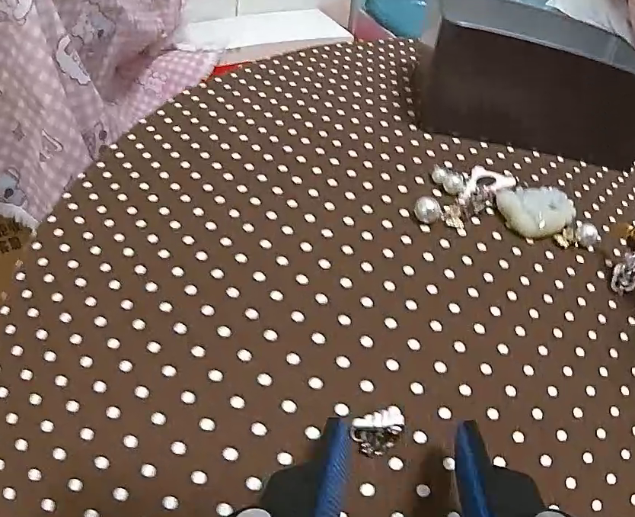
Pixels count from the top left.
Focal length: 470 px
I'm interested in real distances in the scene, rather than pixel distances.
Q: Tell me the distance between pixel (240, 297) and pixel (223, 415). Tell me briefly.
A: The distance separating pixel (240, 297) and pixel (223, 415) is roughly 0.047 m.
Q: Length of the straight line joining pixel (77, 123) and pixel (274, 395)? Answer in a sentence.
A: Measured point to point, pixel (77, 123) and pixel (274, 395) are 0.683 m apart.
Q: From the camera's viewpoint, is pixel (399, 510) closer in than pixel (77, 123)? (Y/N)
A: Y
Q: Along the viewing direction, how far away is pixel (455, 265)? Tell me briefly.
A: By my estimate, pixel (455, 265) is 0.185 m from the camera.
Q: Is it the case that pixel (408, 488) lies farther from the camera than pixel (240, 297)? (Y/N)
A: N
